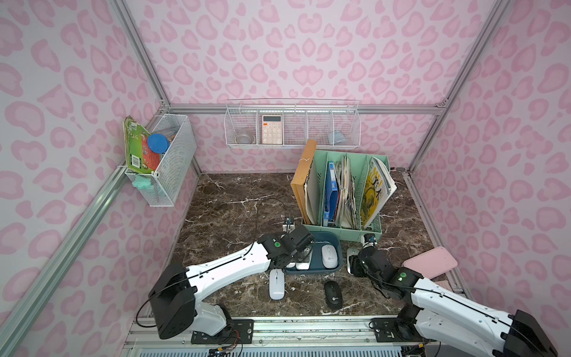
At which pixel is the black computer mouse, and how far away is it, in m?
(333, 297), 0.794 m
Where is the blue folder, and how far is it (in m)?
(331, 195), 0.869 m
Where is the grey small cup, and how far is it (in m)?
(339, 137), 1.022 m
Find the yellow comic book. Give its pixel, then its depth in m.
(380, 185), 0.855 m
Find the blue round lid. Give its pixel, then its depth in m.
(158, 143), 0.761 m
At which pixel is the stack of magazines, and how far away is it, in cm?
(348, 216), 86.6 cm
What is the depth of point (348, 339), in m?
0.737
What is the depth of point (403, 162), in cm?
123.5
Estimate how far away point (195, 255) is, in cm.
92.9
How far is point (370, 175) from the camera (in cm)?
93.5
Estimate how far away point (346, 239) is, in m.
0.940
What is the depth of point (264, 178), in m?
1.211
